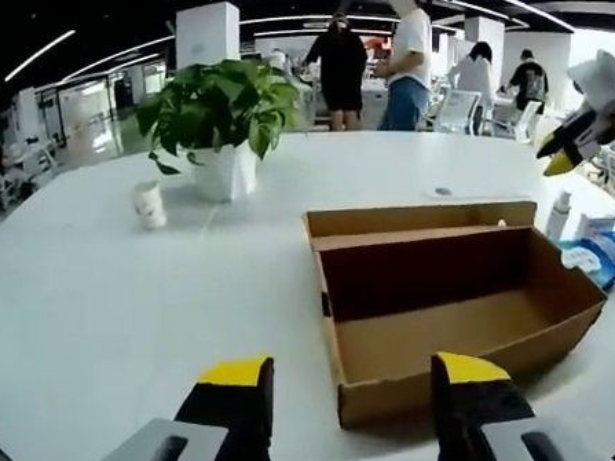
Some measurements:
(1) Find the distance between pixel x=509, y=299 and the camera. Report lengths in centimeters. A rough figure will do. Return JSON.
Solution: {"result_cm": 31}
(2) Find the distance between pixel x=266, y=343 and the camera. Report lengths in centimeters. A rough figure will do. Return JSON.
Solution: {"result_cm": 31}
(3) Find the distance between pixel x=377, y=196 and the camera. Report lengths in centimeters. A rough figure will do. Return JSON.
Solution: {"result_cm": 59}
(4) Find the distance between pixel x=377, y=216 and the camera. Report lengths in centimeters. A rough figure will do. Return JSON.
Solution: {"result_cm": 45}
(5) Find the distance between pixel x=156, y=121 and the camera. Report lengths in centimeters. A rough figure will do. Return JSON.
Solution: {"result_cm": 42}
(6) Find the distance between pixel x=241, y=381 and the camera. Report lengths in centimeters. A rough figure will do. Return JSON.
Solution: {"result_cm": 9}
